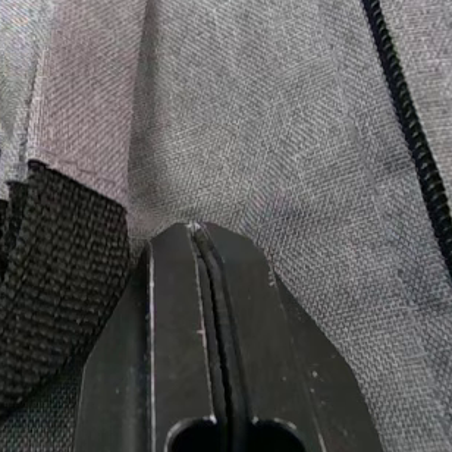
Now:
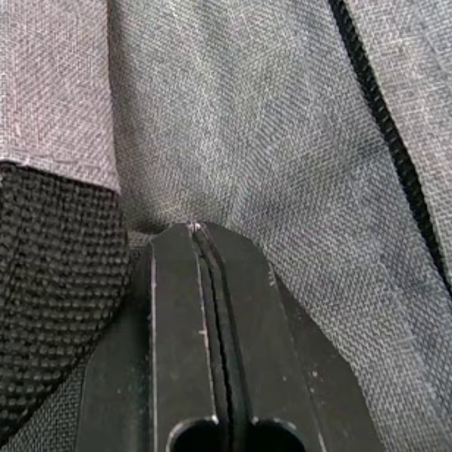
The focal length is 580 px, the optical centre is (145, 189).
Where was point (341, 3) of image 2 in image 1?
[381, 23]
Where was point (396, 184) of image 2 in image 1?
[420, 200]
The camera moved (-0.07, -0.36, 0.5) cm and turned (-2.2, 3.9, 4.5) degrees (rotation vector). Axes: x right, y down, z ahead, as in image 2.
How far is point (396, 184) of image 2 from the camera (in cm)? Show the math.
Match in image 1: (420, 200)
Lens distortion: small
Without the rotation = (420, 200) rotated by (2.2, -3.9, -4.5) degrees = (372, 158)
Disparity in y = 158 - 184 = -26 px
Pixels from centre = 158 - 189 = -31 px
Depth = (focal length * move down - pixels from centre * move ahead) / disparity = (580 * (-0.36) - (-31) * 0.5) / (-26) = (-208.8 - (-15.5)) / (-26) = -193.3 / (-26) = 7.4 cm
